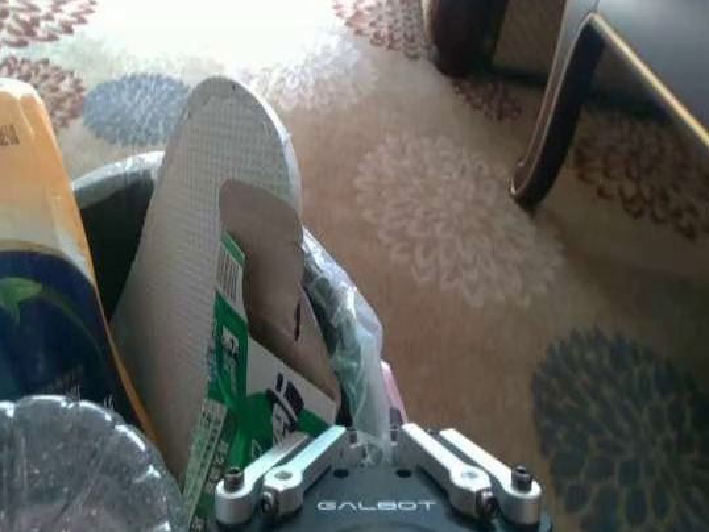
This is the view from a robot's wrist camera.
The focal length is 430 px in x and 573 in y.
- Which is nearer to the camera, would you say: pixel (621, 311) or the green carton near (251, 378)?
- the green carton near (251, 378)
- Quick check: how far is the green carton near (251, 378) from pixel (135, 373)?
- about 0.095 m
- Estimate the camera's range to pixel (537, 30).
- about 1.250 m
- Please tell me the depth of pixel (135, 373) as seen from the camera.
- about 0.235 m
